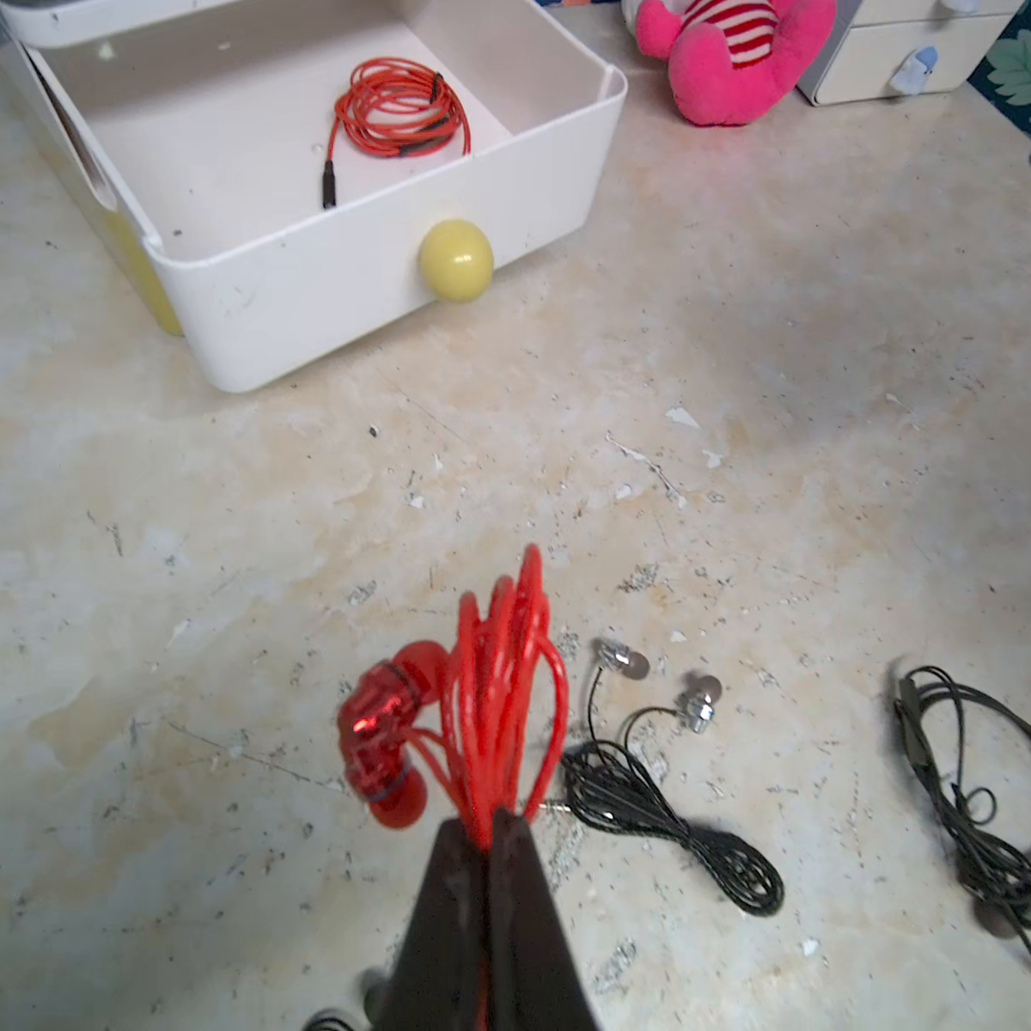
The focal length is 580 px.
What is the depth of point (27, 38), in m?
0.198
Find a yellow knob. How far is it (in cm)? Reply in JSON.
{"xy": [454, 259], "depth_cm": 22.4}
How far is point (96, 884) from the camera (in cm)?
21.3
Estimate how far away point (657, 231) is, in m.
0.407
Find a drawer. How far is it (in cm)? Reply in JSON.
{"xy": [872, 51], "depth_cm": 47.8}
